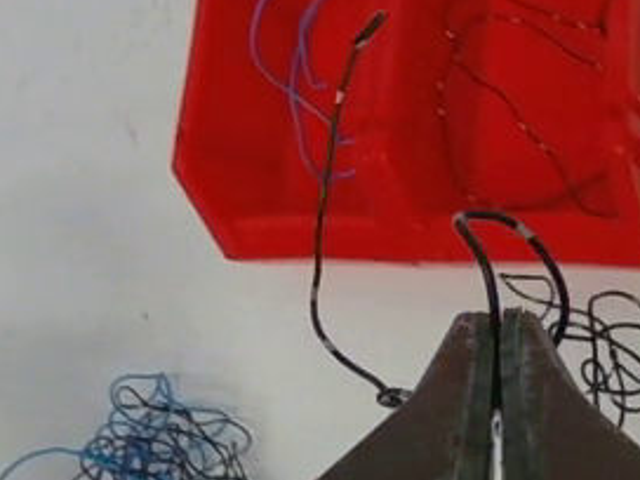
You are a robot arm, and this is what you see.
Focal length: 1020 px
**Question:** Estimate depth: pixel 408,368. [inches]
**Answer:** around 20.4 in

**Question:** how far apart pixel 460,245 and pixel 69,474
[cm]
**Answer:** around 30.5 cm

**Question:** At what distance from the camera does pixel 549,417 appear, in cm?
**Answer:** around 9.7 cm

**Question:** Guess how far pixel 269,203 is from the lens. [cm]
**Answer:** around 57.3 cm

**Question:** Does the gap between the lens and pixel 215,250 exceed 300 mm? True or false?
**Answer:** true

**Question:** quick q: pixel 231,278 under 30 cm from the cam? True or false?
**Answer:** false

